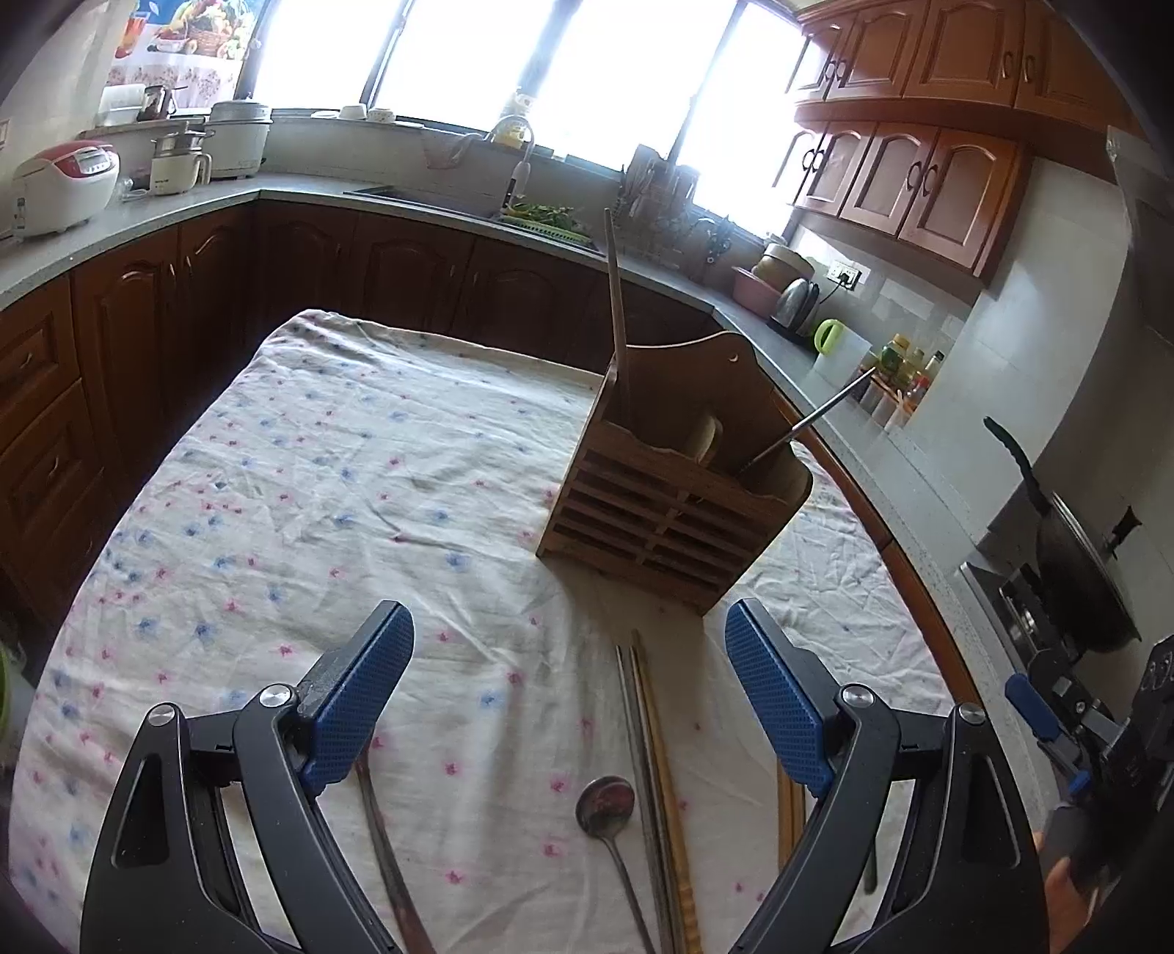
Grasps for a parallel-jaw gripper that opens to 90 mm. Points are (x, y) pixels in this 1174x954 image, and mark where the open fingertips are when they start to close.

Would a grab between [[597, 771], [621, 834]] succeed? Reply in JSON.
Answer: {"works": true}

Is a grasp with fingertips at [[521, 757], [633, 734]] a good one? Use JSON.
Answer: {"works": false, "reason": "misses"}

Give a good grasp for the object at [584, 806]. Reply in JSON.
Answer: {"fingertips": [[556, 812], [641, 795]]}

